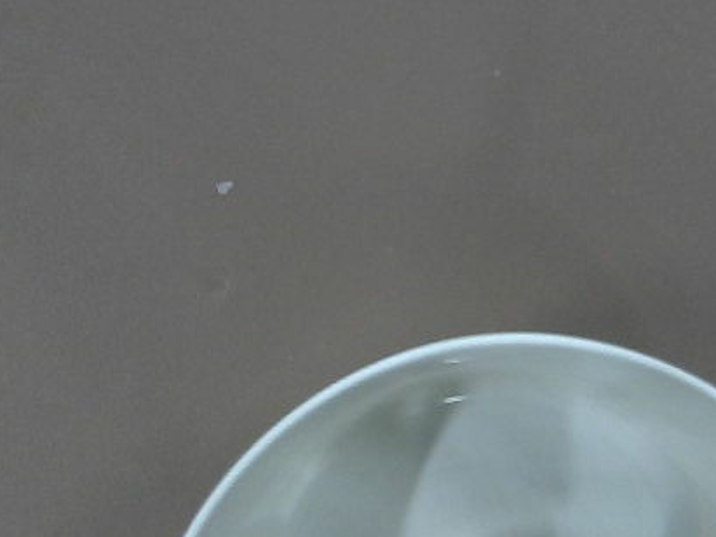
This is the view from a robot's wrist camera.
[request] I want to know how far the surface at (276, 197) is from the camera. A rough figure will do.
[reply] 18 centimeters
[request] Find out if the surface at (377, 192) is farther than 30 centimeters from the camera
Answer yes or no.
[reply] no
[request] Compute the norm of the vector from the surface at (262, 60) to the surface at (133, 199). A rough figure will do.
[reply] 4 centimeters
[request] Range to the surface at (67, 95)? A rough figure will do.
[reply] 18 centimeters
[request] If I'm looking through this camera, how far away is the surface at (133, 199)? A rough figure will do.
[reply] 18 centimeters
